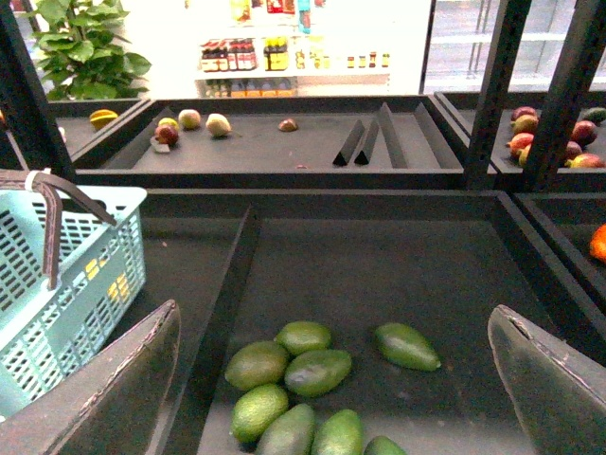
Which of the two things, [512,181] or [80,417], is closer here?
[80,417]

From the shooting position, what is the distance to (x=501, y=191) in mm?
871

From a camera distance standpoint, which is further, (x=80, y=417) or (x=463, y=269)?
(x=463, y=269)

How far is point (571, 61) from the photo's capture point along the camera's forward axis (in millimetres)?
721

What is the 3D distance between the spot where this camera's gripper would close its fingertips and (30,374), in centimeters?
48.0

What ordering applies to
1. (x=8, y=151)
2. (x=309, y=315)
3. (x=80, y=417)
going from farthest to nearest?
(x=8, y=151) → (x=309, y=315) → (x=80, y=417)

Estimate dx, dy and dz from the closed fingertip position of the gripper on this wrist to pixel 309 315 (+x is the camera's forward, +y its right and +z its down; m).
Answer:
(0.549, 0.002, 0.121)

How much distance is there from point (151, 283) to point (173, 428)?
1.095 feet

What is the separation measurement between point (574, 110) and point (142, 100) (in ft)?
5.001

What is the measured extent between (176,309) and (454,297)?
665 mm

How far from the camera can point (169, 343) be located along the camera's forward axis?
9.2 centimetres

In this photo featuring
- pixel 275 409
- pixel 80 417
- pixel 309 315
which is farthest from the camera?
pixel 309 315

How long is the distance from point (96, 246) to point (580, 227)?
976mm

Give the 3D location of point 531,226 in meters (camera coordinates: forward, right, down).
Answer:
(0.748, 0.457, -0.012)

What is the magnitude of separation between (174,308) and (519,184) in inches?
39.03

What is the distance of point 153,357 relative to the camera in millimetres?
83

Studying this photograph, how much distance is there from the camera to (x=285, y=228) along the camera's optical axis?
0.880m

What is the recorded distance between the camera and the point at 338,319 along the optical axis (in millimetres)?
638

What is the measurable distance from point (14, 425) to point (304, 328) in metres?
0.523

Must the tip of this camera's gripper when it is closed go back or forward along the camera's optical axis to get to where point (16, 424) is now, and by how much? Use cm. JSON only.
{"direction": "back", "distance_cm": 4.0}

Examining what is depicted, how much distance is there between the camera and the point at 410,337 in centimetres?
54.6

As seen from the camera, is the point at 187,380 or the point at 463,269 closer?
the point at 187,380

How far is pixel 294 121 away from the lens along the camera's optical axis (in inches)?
57.68

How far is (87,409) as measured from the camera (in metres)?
0.064

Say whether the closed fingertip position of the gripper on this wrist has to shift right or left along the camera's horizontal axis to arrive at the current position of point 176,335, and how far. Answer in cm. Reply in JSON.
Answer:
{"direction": "left", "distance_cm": 4.1}

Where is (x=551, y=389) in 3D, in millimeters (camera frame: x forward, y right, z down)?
(78, 52, 33)

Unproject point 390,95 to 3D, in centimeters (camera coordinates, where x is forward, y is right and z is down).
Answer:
(158.6, 36.8, -57.7)
